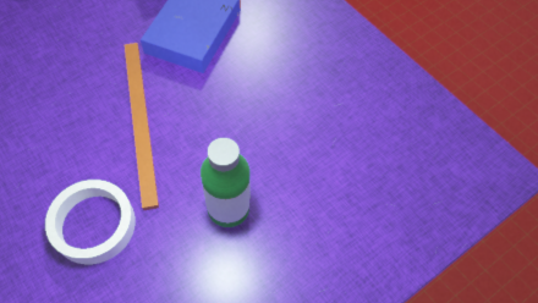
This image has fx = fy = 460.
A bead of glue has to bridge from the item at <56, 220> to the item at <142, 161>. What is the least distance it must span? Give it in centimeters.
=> 1.2
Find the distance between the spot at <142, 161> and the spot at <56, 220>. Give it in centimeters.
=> 12.2
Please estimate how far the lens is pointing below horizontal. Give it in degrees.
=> 59
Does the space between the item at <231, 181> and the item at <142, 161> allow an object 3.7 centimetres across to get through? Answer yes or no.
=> yes
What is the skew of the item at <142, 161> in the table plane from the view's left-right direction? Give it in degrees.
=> 77
